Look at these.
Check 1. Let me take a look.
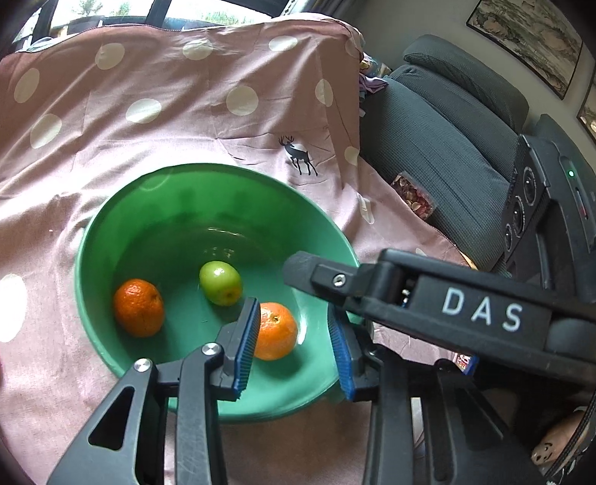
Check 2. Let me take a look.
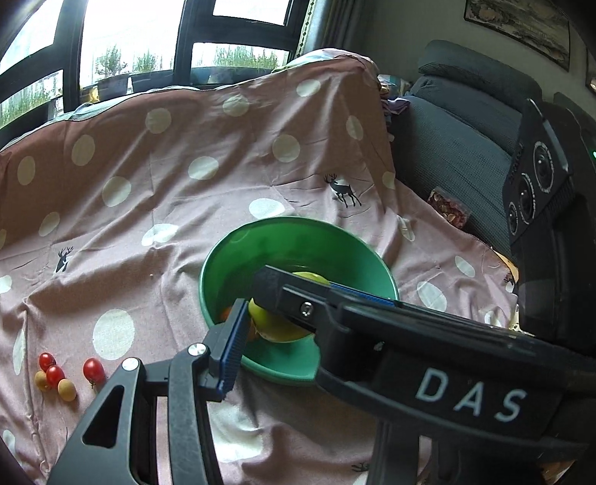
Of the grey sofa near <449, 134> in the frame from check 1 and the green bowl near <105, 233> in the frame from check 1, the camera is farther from the grey sofa.
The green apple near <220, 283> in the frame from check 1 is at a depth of 17.7 cm.
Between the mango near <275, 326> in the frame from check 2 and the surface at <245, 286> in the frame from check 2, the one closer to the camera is the mango near <275, 326> in the frame from check 2.
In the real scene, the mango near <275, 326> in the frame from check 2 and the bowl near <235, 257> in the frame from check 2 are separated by 19.1 cm, point to point.
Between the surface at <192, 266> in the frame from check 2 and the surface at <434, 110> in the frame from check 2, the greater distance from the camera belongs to the surface at <434, 110> in the frame from check 2.
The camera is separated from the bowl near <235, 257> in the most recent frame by 28.0 cm.
